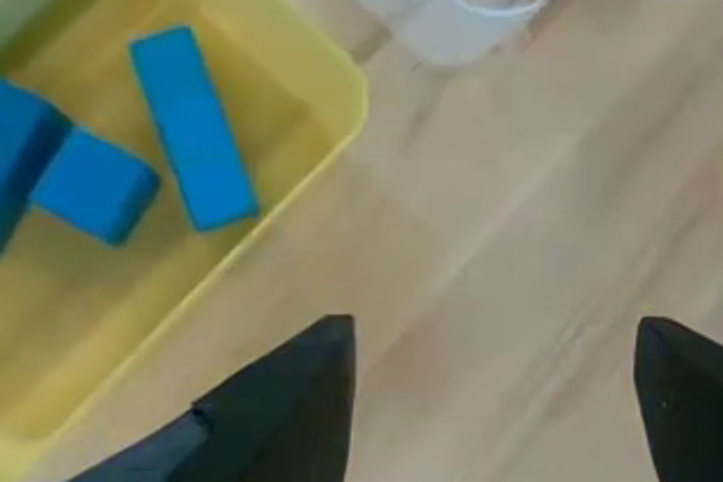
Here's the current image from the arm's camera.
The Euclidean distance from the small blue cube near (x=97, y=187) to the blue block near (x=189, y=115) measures 4 centimeters.
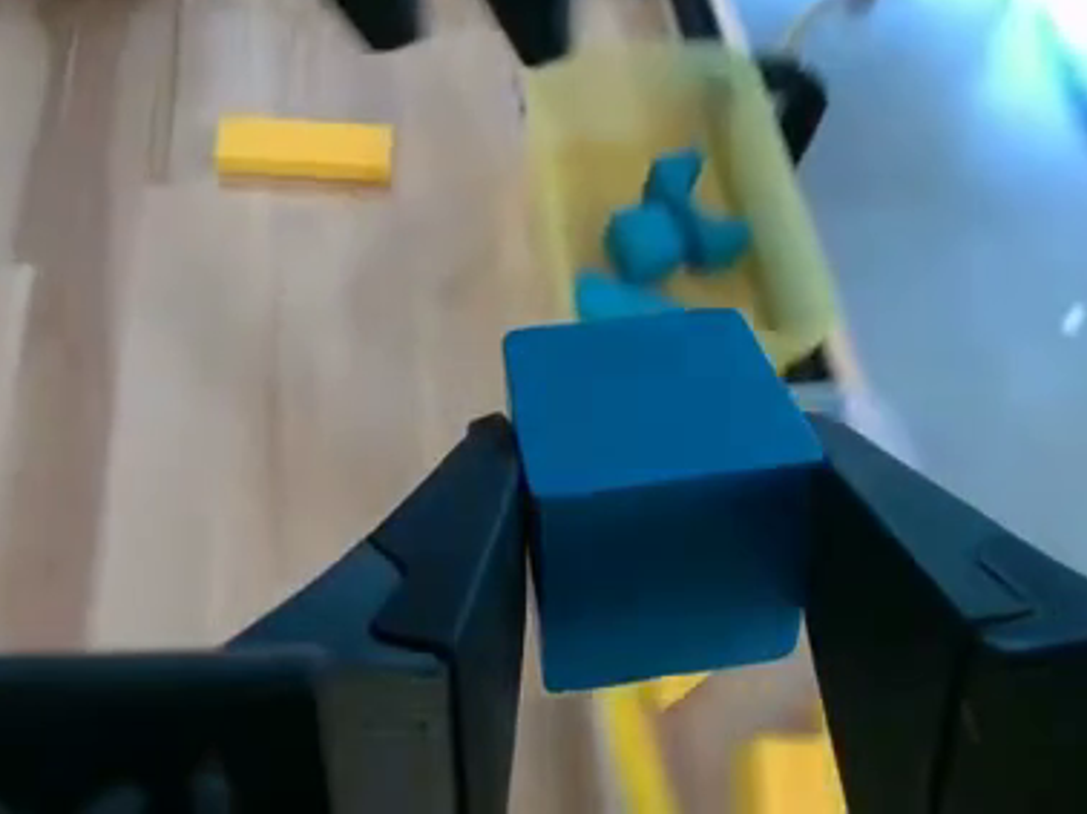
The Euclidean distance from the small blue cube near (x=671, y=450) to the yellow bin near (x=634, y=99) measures 51 centimeters.
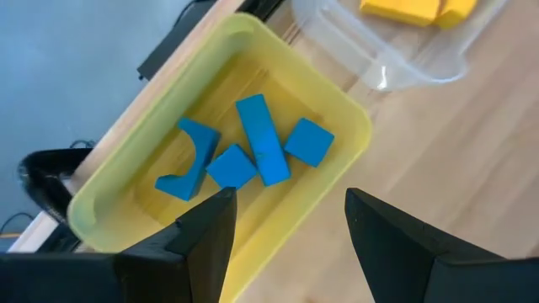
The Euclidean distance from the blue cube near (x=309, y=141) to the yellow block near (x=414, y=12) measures 14 centimeters.
